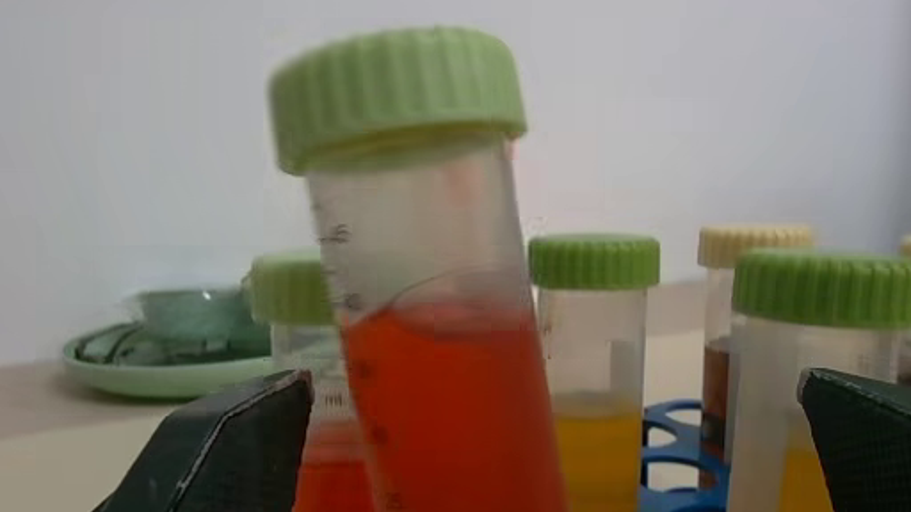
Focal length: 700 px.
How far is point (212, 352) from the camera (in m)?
0.499
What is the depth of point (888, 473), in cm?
7.8
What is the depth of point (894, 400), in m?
0.080
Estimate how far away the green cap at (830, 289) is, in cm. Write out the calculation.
Physical size ≈ 1.3 cm
Edge pixels: (828, 326), (833, 253)
Size in the image = √((833 − 828)² + (326 − 253)²) = 73 px
Depth = focal length × physical size ÷ size in the image = 700 × 1.3 ÷ 73 = 12.5 cm
